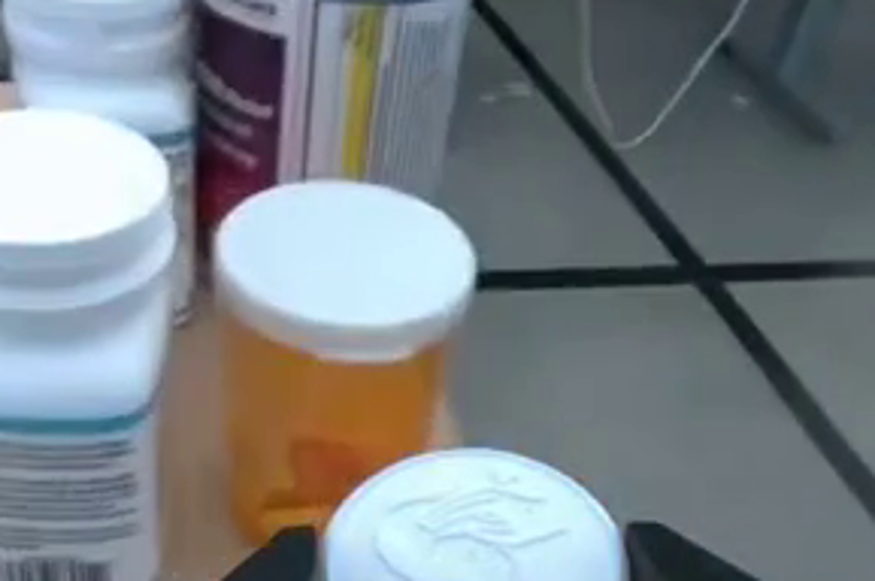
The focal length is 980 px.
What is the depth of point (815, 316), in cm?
212.5
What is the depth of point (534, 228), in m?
2.24
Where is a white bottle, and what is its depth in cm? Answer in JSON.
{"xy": [34, 183], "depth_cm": 15.9}
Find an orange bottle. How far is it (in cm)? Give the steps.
Position in the image: (343, 258)
Edge pixels: (227, 366), (447, 348)
Span in pixels = √((447 − 227)² + (366 − 348)²) = 221 px
Physical span ≈ 4.1 cm
Distance = focal length × physical span ÷ span in pixels = 980 × 4.1 ÷ 221 = 18.2 cm
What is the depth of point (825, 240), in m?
2.33
